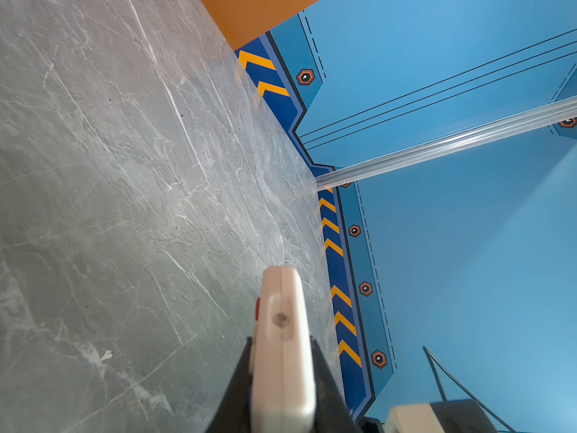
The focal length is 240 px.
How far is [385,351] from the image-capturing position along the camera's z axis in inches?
30.17

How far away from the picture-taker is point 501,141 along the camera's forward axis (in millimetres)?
810

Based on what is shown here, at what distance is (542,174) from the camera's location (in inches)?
29.08

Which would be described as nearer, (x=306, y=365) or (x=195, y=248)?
(x=306, y=365)

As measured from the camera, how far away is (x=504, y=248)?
722 millimetres

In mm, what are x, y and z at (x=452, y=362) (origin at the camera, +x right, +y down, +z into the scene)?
(454, 378, 692)

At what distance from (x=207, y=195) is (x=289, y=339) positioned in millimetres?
280

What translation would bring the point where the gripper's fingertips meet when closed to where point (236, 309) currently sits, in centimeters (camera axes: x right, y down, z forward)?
(-6.8, 6.8, 23.3)

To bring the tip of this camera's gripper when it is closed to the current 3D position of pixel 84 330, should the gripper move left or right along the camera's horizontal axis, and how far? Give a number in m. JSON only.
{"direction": "left", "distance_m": 0.139}

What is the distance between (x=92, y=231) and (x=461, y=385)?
88.0 centimetres

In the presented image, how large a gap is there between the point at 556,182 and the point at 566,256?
0.199 meters

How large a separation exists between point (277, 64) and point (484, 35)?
0.466 m

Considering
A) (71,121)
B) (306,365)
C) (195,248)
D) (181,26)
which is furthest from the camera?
(181,26)

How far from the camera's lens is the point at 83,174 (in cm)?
18.6

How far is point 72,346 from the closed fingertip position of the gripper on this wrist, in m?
0.158

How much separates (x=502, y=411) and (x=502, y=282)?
0.298m

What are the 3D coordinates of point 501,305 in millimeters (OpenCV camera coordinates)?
(583, 227, 687)

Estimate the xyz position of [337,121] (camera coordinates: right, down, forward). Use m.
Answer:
(0.149, -0.274, 0.745)

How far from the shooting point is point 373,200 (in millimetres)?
926

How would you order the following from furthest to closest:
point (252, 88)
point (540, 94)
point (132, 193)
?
point (540, 94) → point (252, 88) → point (132, 193)

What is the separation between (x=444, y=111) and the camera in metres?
0.740

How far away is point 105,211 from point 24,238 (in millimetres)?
53

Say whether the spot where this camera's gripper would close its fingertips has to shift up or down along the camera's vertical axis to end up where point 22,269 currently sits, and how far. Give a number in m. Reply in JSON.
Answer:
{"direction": "up", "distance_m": 0.019}

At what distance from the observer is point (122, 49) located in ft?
0.791

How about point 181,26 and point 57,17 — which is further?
point 181,26

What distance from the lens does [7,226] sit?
14.1 centimetres

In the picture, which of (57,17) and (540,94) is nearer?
(57,17)
